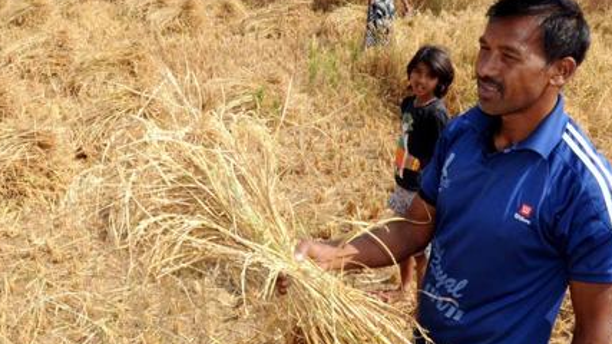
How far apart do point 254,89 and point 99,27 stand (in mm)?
3292

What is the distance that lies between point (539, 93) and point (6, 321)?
2.59 meters

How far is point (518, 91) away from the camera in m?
1.32

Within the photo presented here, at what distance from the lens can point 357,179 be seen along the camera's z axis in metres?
4.68

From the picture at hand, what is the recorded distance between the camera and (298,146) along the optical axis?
519 cm

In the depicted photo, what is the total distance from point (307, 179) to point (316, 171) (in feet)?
0.42

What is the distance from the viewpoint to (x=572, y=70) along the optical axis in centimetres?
132

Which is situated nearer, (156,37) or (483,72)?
(483,72)

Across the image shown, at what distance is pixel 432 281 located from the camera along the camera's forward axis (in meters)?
1.57

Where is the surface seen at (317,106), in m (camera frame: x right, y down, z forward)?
(0.10, -0.58, 5.88)

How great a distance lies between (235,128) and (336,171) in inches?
120

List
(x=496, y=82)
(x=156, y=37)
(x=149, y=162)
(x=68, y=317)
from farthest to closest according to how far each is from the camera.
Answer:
1. (x=156, y=37)
2. (x=68, y=317)
3. (x=149, y=162)
4. (x=496, y=82)

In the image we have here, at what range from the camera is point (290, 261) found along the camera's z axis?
1437mm

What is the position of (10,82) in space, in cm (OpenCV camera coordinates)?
(-246, -75, 549)

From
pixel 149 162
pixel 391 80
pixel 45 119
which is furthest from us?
pixel 391 80

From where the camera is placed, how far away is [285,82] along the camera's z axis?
610cm

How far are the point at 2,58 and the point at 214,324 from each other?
4.50 meters

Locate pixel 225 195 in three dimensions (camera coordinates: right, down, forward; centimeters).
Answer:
(-19, 5, 155)

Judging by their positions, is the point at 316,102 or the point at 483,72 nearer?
the point at 483,72

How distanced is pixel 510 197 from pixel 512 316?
26cm

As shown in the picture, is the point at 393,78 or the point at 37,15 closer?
the point at 393,78

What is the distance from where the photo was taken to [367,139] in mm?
5359

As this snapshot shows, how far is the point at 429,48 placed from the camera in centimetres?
293
